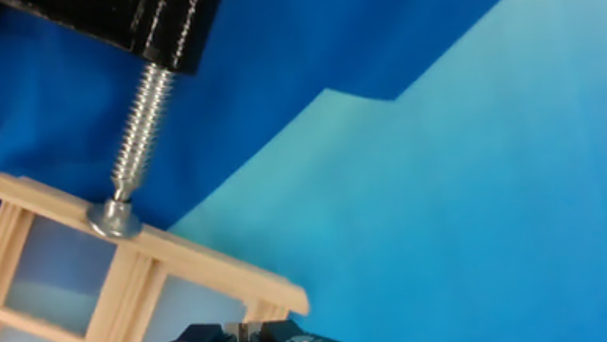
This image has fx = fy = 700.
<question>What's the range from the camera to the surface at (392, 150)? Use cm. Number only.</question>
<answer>30.7</answer>
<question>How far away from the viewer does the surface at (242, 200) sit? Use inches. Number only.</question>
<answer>12.2</answer>
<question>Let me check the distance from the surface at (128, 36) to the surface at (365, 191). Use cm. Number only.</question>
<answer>12.1</answer>
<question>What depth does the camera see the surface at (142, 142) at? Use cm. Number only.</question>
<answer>27.9</answer>
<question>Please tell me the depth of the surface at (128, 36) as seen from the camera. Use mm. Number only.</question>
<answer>272</answer>
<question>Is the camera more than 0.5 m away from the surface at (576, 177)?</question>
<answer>no</answer>
